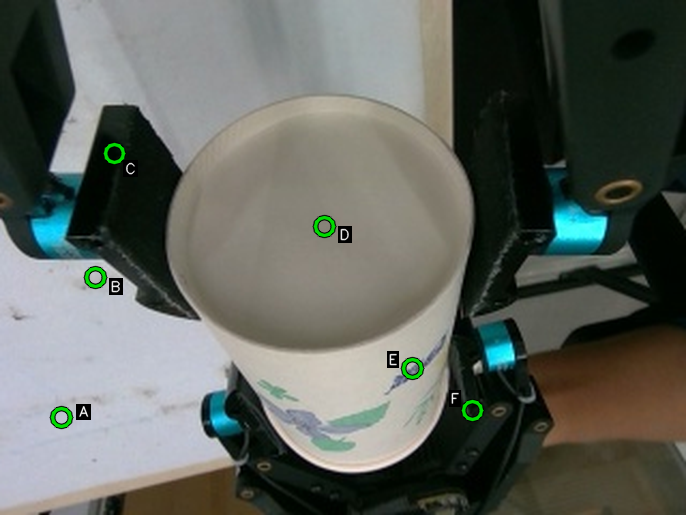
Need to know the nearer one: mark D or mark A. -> mark D
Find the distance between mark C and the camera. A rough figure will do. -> 78 millimeters
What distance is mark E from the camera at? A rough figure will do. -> 85 millimeters
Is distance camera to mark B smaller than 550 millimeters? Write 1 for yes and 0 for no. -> 1
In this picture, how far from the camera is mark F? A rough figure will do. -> 150 millimeters
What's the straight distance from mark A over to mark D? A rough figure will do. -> 415 millimeters
